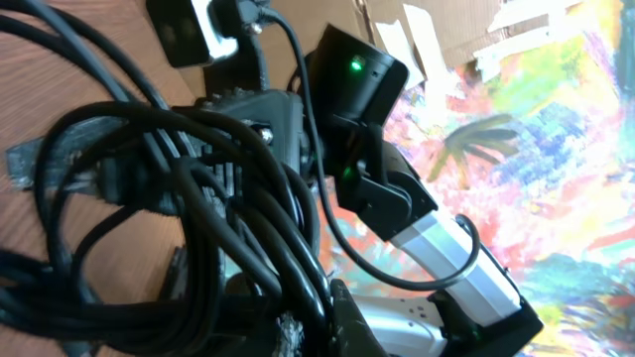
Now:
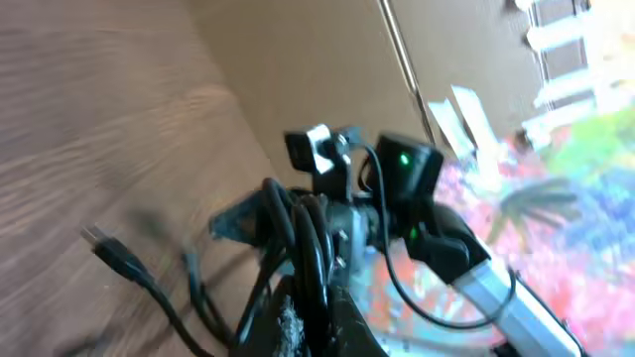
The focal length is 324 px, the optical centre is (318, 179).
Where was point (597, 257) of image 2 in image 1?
[526, 190]
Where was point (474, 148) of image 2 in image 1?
[423, 78]
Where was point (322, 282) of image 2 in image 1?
on the gripper
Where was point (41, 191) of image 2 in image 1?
out of view
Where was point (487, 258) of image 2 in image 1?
[434, 209]
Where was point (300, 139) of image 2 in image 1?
moved
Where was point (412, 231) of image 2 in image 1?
[346, 170]
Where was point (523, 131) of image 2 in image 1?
[474, 62]
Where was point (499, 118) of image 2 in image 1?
[451, 45]
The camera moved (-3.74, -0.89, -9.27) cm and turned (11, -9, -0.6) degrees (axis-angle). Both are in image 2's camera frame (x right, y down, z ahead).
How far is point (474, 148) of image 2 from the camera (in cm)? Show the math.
Same point in image 1: (423, 78)
Lens distortion: small
With the camera's turn undone = (423, 78) rotated by (-11, 9, 0.6) degrees = (478, 140)
Parallax in y = 140 - 148 = -8 px, too small to triangulate
Depth by eye ≈ 88.3 cm
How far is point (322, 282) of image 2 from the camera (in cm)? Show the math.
Same point in image 1: it moves with the camera, so can't triangulate
Depth by eye ≈ 8.4 cm
